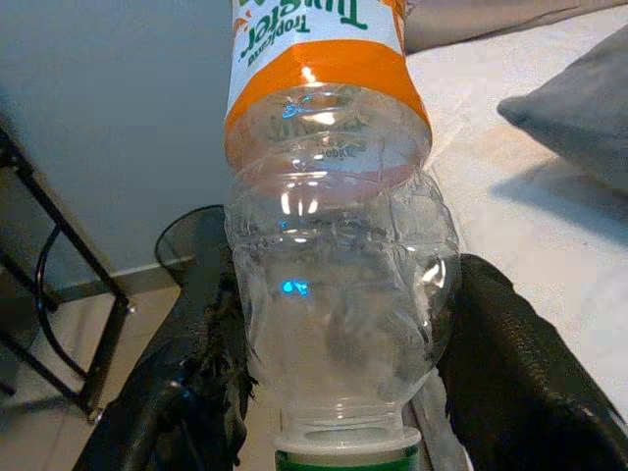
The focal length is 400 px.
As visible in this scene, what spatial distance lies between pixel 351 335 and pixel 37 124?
3.633 feet

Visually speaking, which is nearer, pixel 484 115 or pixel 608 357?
pixel 608 357

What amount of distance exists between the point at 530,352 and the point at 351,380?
31 millimetres

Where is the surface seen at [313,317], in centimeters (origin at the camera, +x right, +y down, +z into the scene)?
(0.0, 1.6, 7.4)

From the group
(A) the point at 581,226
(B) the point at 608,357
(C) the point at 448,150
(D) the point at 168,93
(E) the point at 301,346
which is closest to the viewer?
(E) the point at 301,346

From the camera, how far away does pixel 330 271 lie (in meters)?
0.073

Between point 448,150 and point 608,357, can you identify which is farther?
point 448,150

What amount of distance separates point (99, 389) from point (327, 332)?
3.672 ft

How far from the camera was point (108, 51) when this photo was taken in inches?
33.97

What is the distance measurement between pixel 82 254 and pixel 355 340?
3.847 feet

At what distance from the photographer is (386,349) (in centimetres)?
7.5

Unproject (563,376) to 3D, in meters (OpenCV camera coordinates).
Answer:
(0.037, 0.022, 0.059)

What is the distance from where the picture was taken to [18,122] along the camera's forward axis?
3.023 ft

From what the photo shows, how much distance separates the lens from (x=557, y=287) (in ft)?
1.061

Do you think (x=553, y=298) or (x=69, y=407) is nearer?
(x=553, y=298)

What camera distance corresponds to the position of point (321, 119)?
0.077m

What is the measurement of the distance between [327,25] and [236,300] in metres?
0.058

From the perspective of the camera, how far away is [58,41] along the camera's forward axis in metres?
0.851

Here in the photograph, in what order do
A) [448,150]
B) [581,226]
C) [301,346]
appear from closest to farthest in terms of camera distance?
[301,346] < [581,226] < [448,150]

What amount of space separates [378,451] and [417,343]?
0.80 inches

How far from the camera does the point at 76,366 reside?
0.954 m

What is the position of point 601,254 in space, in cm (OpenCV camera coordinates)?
(23.6, 1.9, 32.6)

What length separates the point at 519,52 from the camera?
64.6 cm
